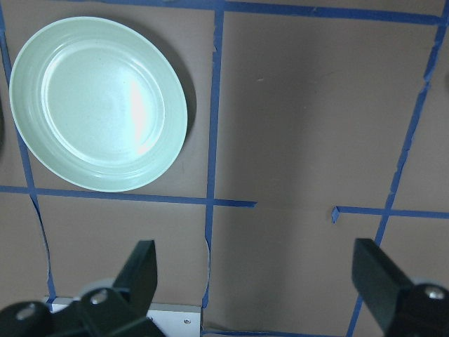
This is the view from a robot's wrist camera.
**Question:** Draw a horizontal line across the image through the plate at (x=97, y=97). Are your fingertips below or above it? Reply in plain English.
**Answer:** In the image, the fingertips are below the plate at (x=97, y=97).

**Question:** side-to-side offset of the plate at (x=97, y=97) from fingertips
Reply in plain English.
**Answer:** To line the gripper up with the plate, it needs to move 17.0 centimeters to the left.

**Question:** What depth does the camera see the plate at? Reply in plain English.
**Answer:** The range from the camera to the plate is 37.8 centimeters.

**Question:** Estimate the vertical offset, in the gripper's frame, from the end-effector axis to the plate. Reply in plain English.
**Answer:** The gripper's vertical error to the plate, expressed in its own frame, is 7.2 centimeters up.

